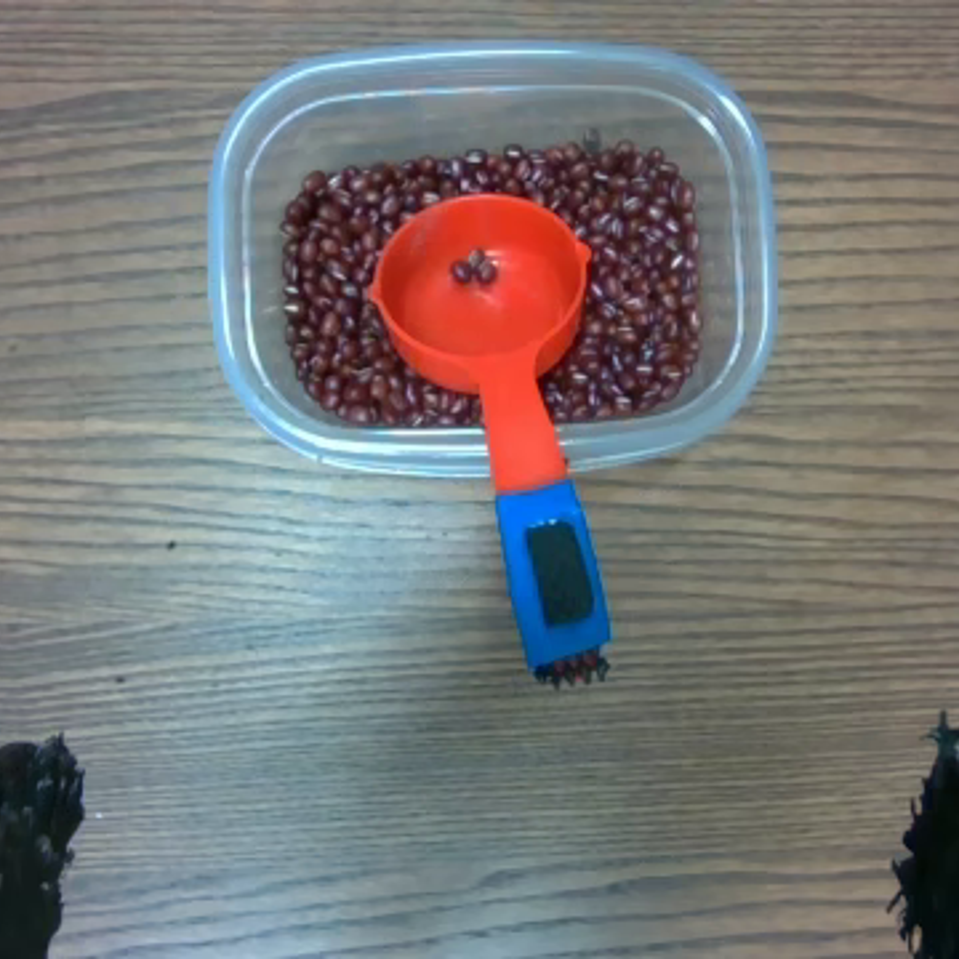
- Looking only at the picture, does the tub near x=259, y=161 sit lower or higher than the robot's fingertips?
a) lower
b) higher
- b
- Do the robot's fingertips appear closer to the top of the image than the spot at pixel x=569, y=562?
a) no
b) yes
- a
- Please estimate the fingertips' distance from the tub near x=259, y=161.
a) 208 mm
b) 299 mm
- a
